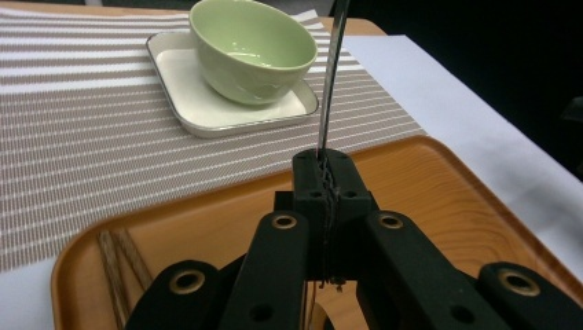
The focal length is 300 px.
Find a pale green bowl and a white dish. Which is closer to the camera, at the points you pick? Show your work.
Pale green bowl: pixel (256, 46), depth ≈ 33.1 cm
White dish: pixel (213, 117), depth ≈ 28.1 cm
Compare the depths: 28.1 < 33.1
Closer to the camera: white dish
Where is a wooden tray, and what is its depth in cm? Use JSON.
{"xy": [200, 228], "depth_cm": 20.7}
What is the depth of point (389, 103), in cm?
40.0
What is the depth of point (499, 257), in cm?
27.9
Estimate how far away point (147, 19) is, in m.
0.365
